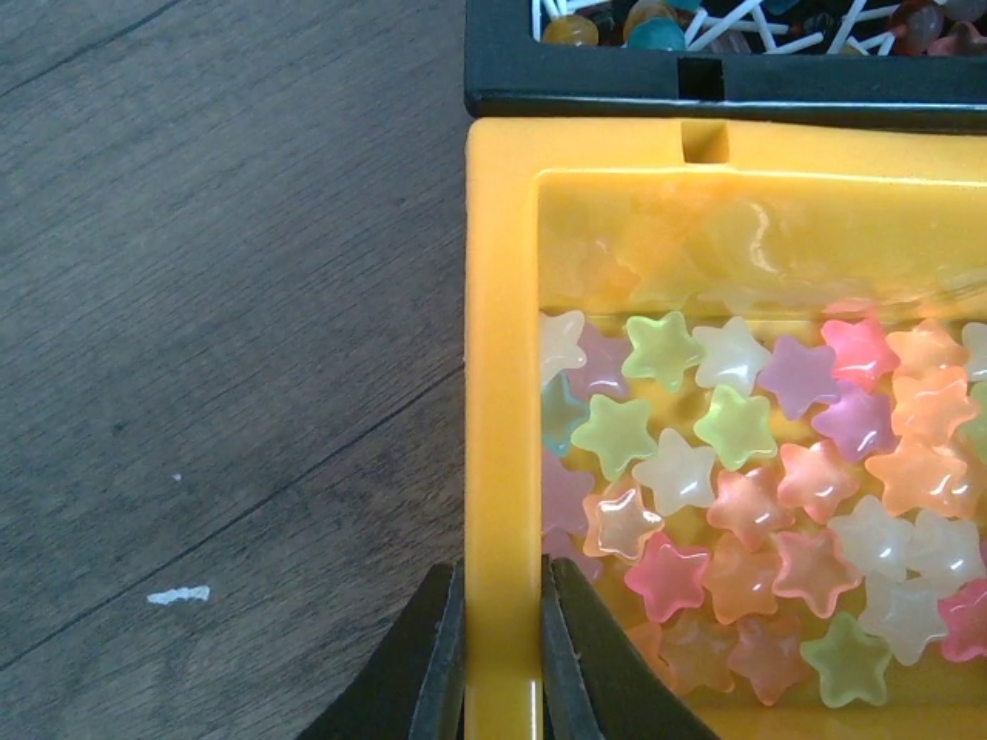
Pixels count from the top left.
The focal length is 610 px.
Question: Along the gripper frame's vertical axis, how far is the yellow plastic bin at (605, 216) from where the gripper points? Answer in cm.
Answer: 5.3 centimeters up

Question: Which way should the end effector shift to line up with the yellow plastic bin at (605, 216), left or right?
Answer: right

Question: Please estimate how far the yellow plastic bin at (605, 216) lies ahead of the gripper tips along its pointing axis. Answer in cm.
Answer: 3.0 centimeters

